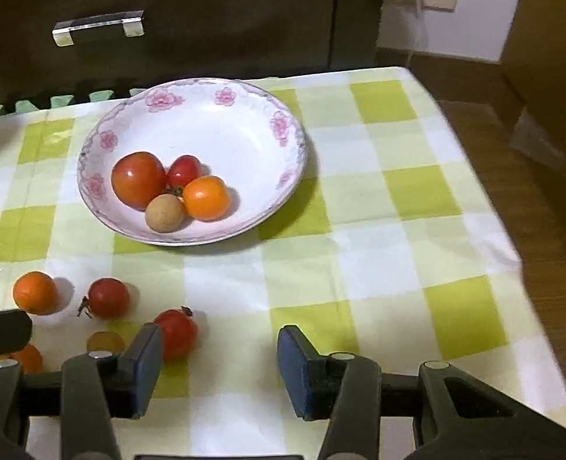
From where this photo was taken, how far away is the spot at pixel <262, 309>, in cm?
29.4 cm.
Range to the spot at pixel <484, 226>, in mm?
336 mm.
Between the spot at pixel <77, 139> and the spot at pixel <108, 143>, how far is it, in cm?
5.8 cm.
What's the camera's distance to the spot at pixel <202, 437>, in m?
0.241 m.
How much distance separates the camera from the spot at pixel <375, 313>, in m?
0.295 m.
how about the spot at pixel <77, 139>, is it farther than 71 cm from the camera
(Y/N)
N.
